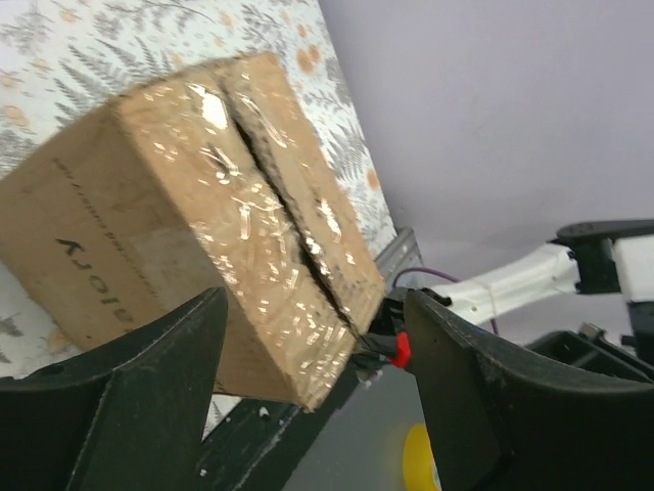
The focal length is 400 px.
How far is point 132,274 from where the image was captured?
0.657ft

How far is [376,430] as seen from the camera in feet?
2.077

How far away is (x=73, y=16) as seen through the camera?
1.140 ft

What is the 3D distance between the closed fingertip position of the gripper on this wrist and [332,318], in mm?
76

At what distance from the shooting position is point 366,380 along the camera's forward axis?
24.53 inches

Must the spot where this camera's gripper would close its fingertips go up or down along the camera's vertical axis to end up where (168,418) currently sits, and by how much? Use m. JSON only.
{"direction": "down", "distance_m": 0.021}

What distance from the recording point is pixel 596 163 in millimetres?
624

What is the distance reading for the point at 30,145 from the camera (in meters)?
0.306

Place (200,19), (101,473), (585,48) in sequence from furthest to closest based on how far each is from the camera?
(585,48) → (200,19) → (101,473)

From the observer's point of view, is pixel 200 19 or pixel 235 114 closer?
pixel 235 114

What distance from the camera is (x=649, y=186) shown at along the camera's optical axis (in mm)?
604

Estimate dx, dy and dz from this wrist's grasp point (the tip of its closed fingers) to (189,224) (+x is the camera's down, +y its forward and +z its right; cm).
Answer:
(-2.8, 0.8, -4.9)

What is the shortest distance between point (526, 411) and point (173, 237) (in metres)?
0.143

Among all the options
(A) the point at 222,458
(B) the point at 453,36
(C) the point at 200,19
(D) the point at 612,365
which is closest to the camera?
(D) the point at 612,365

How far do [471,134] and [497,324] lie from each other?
0.387 metres

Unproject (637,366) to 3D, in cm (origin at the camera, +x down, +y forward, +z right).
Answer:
(7.0, 23.7, 19.0)

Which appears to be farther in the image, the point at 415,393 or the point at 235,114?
the point at 415,393

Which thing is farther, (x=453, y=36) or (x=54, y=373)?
(x=453, y=36)

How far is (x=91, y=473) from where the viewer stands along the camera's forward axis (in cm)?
6.6

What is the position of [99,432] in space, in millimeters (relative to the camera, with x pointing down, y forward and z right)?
(29, 63, -35)

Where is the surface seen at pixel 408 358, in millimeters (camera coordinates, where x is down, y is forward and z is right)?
(61, 225, 50)

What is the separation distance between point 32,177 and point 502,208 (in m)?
0.712

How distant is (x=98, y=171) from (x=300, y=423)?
1.392 feet

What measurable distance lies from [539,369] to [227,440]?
40.0 centimetres

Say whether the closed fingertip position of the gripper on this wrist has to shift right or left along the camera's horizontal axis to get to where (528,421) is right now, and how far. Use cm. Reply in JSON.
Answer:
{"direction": "right", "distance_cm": 3.3}

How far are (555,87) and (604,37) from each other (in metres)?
0.081

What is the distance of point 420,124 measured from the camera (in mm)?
733
